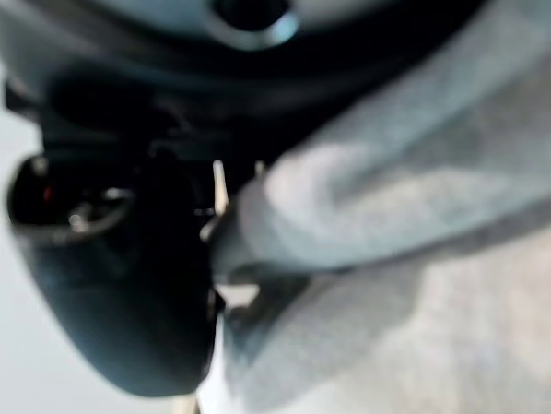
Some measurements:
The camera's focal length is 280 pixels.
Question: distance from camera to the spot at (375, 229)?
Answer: Approximately 0.064 m.

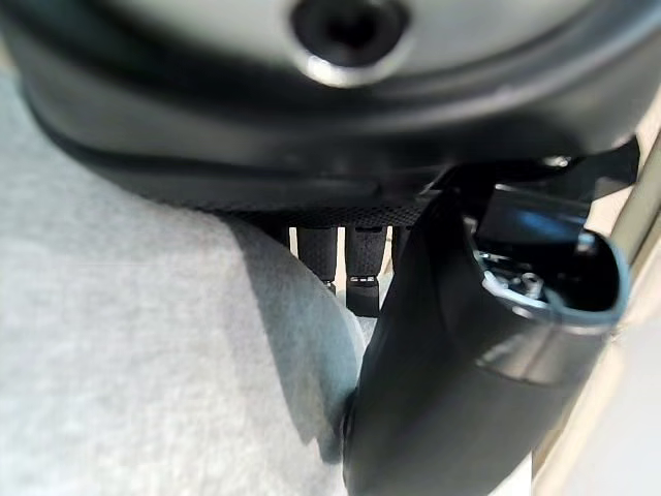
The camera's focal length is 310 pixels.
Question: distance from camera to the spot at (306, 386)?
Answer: Approximately 0.076 m.

